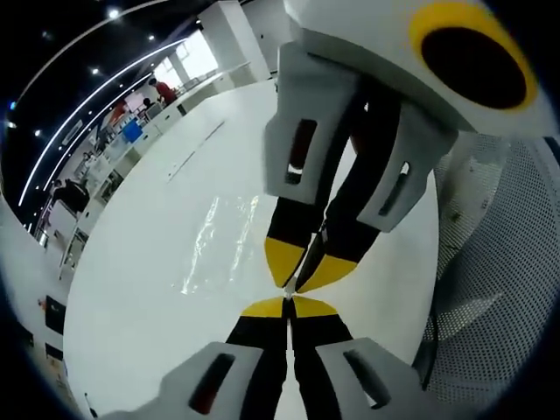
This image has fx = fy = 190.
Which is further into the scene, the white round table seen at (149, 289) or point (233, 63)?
Point (233, 63).
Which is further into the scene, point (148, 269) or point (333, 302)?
Point (148, 269).
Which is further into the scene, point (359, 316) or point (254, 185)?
Point (254, 185).
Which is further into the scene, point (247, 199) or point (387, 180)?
Point (247, 199).
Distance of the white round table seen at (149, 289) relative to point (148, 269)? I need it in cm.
Approximately 4.6 cm.
